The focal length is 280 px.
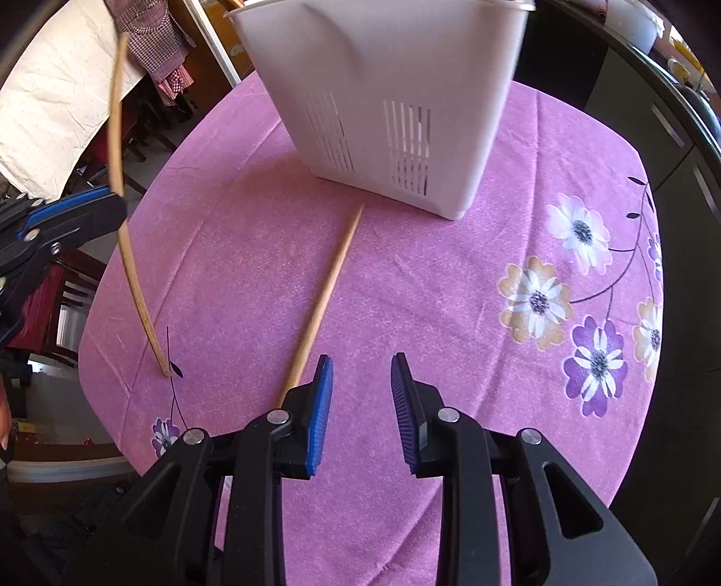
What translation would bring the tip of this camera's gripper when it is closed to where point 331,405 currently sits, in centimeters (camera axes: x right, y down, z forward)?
(-1.8, 3.3, 4.0)

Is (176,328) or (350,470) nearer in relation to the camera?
(350,470)

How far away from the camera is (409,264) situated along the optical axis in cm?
18.7

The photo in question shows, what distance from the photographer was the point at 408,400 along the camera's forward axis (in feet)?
0.292

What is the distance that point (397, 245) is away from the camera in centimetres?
19.2

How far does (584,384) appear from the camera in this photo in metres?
0.142

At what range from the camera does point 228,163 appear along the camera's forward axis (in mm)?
249

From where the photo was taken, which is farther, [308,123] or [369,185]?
[369,185]

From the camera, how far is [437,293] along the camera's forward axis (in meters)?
0.178

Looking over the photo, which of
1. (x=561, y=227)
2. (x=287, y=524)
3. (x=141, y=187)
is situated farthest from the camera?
(x=141, y=187)

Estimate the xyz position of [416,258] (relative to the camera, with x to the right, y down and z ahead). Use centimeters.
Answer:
(4.0, -2.7, 18.7)

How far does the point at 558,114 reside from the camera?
8.29 inches

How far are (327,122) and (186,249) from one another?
0.575 ft

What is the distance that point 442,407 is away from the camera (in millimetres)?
85

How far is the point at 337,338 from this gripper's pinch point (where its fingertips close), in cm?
5.4

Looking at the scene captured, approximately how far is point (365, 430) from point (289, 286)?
0.369 feet

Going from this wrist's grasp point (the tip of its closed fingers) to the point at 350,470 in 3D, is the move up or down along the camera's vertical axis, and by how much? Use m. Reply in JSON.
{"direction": "down", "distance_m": 0.075}

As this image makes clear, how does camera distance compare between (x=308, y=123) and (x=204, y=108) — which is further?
(x=204, y=108)

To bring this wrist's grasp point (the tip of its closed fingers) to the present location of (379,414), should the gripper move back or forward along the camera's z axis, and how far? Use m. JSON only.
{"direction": "forward", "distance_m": 0.034}

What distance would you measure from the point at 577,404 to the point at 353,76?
243 millimetres

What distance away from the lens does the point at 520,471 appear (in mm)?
55

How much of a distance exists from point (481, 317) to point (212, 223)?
23.8 cm

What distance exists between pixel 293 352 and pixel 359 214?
0.111m

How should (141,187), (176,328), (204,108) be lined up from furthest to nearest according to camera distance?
1. (141,187)
2. (204,108)
3. (176,328)

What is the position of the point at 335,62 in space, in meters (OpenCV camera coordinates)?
(-0.011, -0.110, 0.095)

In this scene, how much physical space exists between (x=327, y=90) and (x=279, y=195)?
119 mm

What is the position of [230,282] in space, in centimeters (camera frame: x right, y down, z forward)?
(-10.2, -1.2, 20.6)
